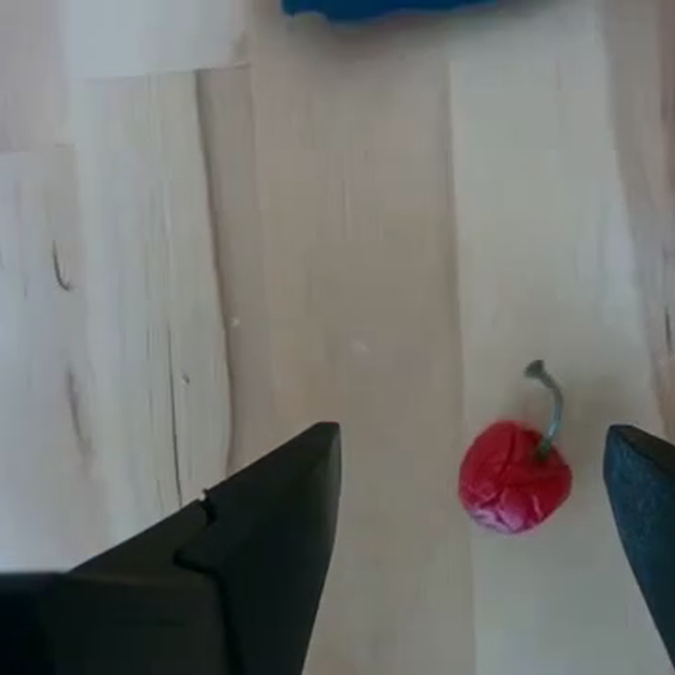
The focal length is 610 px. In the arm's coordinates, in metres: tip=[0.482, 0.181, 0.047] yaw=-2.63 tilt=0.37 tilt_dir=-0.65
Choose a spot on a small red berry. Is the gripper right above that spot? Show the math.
Small red berry: at (516, 477)
Going straight down, the gripper lands at: (483, 427)
Offset right in the picture ≈ 0.008 m
Offset up in the picture ≈ -0.010 m
Picture right, in the arm's axes = (cos(yaw), sin(yaw)) = (cos(-2.63), sin(-2.63)) = (-0.872, -0.490)
Picture up, in the arm's axes = (-sin(yaw), cos(yaw)) = (0.490, -0.872)
Move = offset right × picture right + offset up × picture up = 0.008 × (-0.872, -0.490) + (-0.010) × (0.490, -0.872) = (-0.012, 0.005) m
Target = tip + move = (0.482, 0.181) + (-0.012, 0.005) = (0.470, 0.186) m
Distance to move = √((-0.012)² + 0.005²) = 0.013 m
Lined up (within 0.02 m)? 0.013 < 0.02, so yes
